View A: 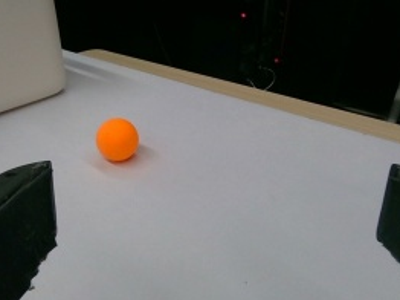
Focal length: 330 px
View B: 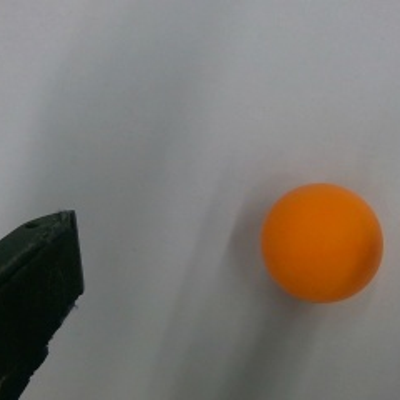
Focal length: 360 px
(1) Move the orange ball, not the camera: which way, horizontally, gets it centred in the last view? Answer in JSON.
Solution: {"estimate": "left"}
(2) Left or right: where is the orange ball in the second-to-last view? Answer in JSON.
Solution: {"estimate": "left"}
